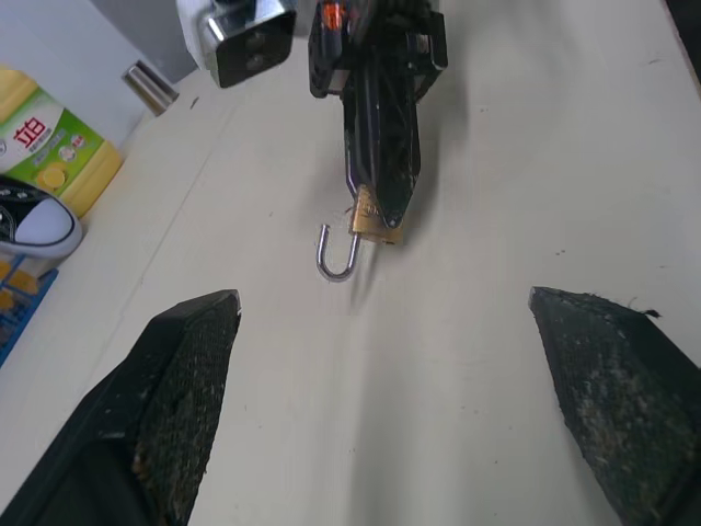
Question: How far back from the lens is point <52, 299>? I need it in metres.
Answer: approximately 0.500 metres

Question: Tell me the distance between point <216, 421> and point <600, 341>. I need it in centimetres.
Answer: approximately 7.4 centimetres

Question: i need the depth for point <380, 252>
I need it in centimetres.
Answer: approximately 19.9 centimetres

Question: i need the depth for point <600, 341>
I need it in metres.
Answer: approximately 0.074 metres

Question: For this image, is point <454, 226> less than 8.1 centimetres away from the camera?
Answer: no

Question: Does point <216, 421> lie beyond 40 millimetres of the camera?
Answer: yes

